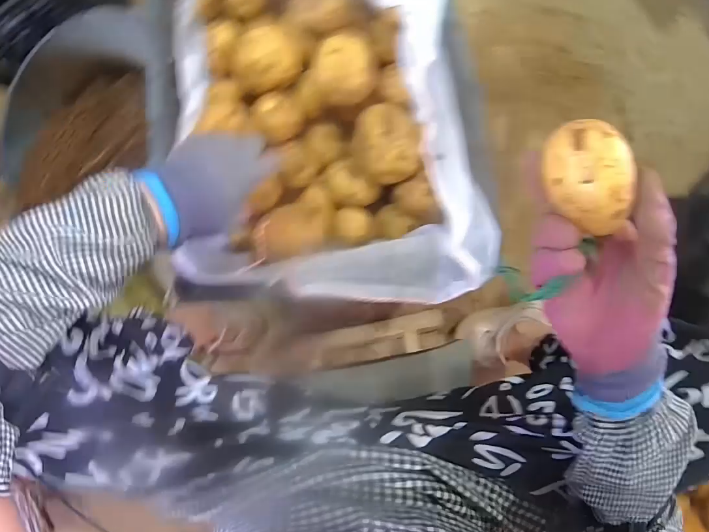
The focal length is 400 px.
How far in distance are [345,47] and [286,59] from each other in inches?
2.72

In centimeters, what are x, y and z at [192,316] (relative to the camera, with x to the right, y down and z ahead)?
(-23.1, 7.4, 54.2)

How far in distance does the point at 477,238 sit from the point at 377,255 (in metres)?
0.091

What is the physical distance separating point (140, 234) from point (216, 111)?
23.1 cm

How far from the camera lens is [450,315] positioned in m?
0.679

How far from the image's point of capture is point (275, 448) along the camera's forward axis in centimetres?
34.3

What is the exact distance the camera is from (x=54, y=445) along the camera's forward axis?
247 millimetres

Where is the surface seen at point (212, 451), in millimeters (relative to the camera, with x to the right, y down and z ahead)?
(-125, 168, 318)

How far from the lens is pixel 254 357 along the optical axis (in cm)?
73.3

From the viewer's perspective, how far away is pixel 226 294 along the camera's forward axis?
384 mm

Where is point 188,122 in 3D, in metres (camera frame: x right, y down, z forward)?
(-0.183, -0.161, 0.403)

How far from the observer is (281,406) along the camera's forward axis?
16.21 inches

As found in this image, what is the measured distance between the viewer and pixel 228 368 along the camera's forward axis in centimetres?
76.2

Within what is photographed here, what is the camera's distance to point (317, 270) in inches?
14.35

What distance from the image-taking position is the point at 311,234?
0.463 metres

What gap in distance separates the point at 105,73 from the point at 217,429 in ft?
2.139

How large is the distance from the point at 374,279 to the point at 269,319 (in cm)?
38.3
